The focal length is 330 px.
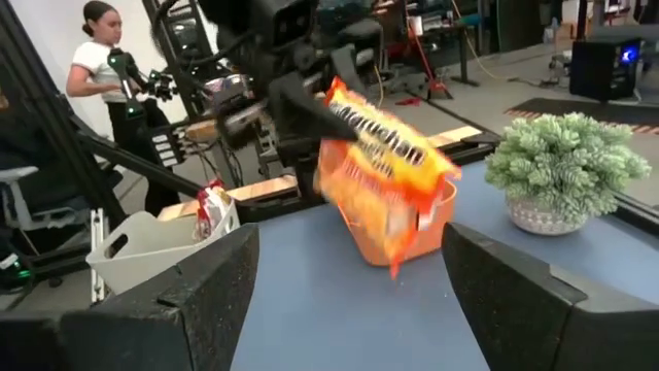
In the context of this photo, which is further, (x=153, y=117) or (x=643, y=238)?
(x=153, y=117)

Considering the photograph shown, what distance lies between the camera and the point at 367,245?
16.43 inches

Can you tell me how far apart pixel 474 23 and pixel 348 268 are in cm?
485.4

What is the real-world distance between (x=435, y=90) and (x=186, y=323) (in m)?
4.511

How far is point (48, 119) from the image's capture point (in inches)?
19.90

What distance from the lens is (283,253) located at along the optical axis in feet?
1.687

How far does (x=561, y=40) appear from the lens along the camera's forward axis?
4876 millimetres

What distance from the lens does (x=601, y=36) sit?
9.445 feet

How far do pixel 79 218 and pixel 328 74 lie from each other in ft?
7.603

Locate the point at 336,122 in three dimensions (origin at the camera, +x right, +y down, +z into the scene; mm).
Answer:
(7, -48, 267)

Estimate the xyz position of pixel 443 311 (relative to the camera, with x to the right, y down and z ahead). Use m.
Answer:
(0.122, 0.135, 0.352)

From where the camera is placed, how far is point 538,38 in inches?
193.06

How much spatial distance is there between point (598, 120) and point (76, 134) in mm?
3319

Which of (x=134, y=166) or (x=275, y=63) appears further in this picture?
(x=134, y=166)

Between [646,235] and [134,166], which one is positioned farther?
[134,166]

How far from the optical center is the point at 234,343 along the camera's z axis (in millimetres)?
85

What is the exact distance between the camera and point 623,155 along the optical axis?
0.344m
